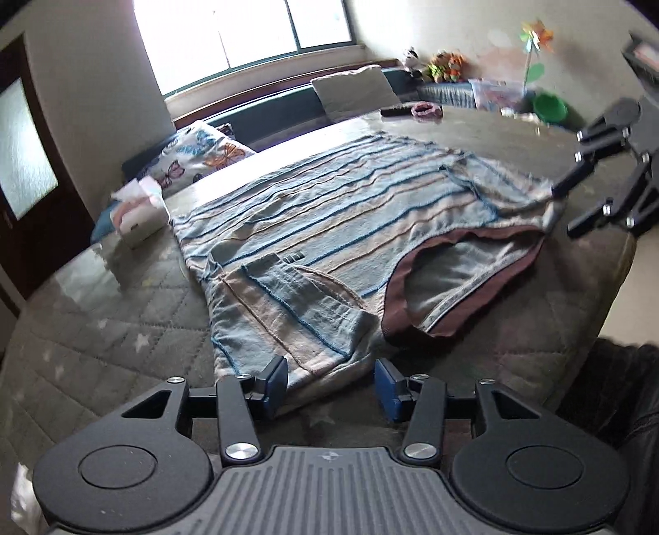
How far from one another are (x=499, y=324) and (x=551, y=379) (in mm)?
55

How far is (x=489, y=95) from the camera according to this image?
1540mm

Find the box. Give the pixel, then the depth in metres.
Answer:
(138, 210), 0.413 metres

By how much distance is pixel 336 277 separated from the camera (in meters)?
0.248

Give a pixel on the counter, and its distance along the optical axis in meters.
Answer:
[124, 329], 0.272 meters

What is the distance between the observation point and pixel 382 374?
0.407ft

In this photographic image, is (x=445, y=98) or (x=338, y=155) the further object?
(x=445, y=98)

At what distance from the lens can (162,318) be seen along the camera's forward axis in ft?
0.891

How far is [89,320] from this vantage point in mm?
304

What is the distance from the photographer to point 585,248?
0.214 metres

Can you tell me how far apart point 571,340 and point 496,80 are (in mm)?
2367

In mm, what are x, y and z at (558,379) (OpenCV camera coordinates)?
(139, 55, 145)

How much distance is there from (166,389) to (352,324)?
129 millimetres

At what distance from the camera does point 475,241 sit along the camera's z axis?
24.7 cm

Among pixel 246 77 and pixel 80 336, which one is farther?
pixel 246 77

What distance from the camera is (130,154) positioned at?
4.902 feet

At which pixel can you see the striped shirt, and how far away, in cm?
(371, 214), 31.7 cm

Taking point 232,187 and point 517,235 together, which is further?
point 232,187

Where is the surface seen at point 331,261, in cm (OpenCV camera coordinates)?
(-0.1, -2.5, 26.8)

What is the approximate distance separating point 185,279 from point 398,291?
9.14 inches
